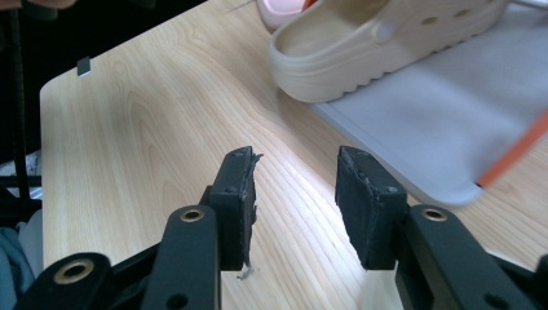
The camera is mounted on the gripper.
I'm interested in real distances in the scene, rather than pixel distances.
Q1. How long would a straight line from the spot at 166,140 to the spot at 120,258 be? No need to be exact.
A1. 13 cm

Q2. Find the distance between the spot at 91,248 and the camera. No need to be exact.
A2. 25 cm

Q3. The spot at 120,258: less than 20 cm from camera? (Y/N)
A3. N

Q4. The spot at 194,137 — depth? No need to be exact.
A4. 30 cm

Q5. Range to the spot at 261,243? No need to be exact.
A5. 22 cm

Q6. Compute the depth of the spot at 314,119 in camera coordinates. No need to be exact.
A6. 28 cm

